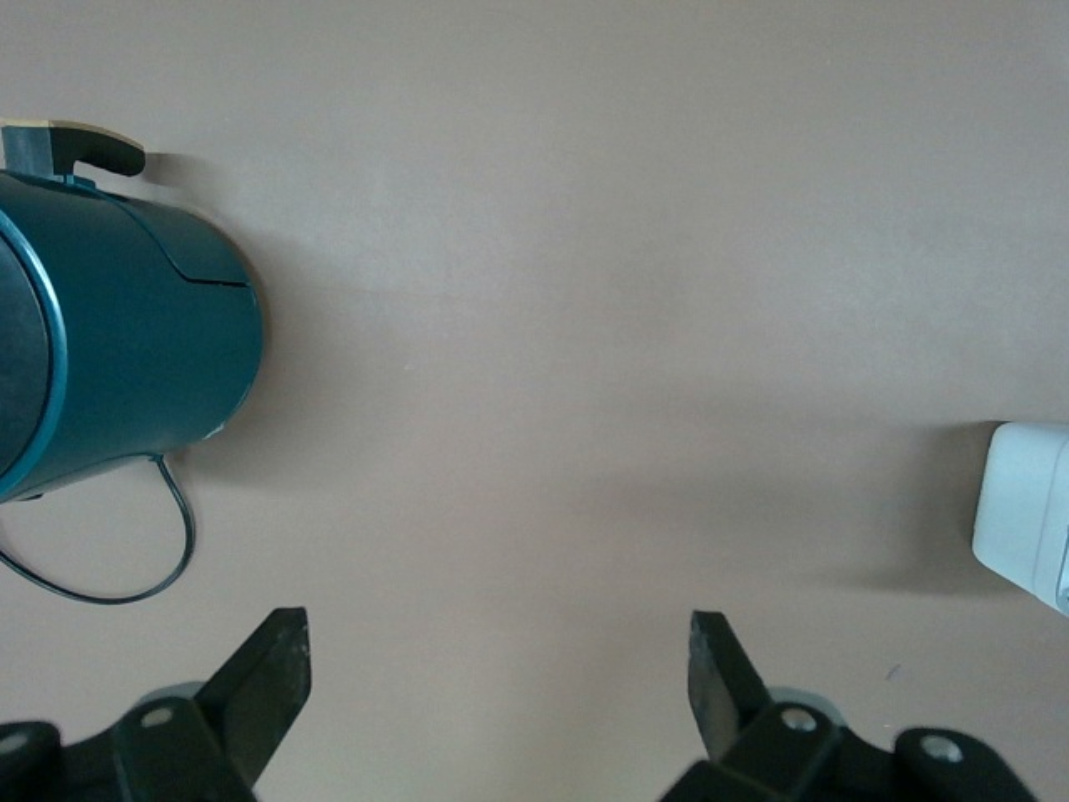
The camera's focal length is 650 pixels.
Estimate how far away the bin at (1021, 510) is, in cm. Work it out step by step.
True size: about 14.4 cm
Opposite edges: (1020, 423), (1020, 587)
Apparent size = 587 - 423 = 164 px
Distance = focal length * true size / apparent size = 650 * 14.4 / 164 = 57.1 cm
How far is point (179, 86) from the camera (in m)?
0.582
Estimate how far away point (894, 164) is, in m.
0.582
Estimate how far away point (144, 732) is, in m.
0.101
